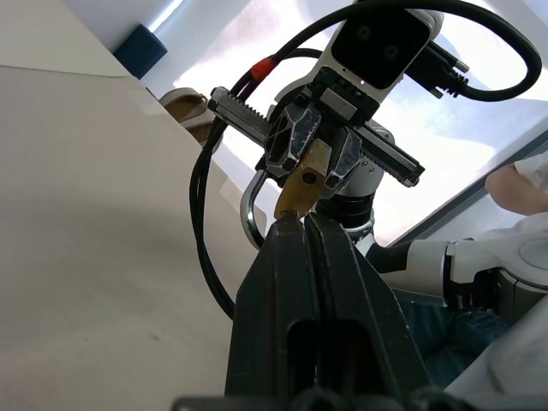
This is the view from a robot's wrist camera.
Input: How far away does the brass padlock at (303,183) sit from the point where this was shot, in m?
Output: 0.122 meters
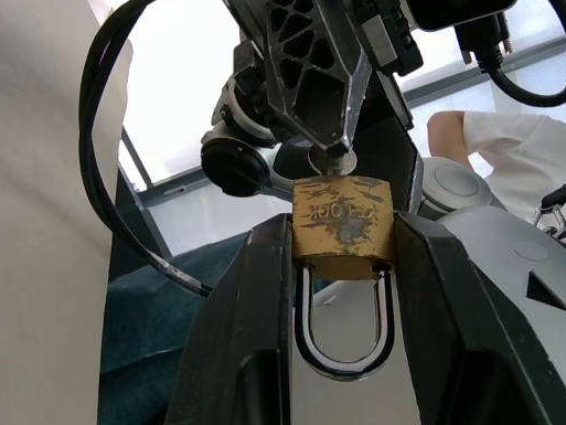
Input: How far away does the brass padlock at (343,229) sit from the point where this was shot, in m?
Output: 0.092 meters
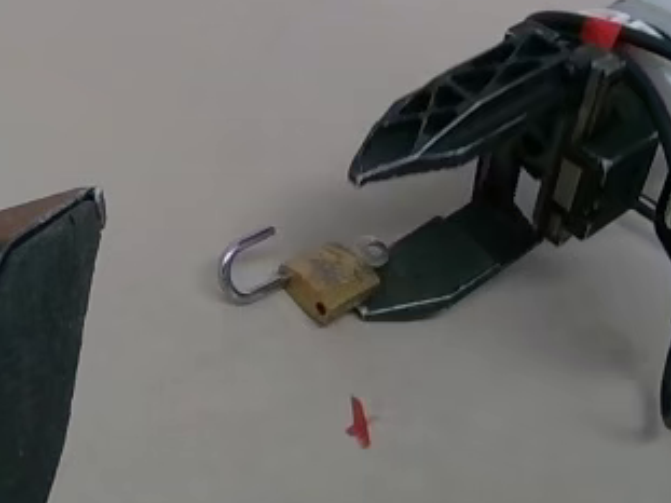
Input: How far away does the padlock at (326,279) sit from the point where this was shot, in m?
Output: 0.263 meters
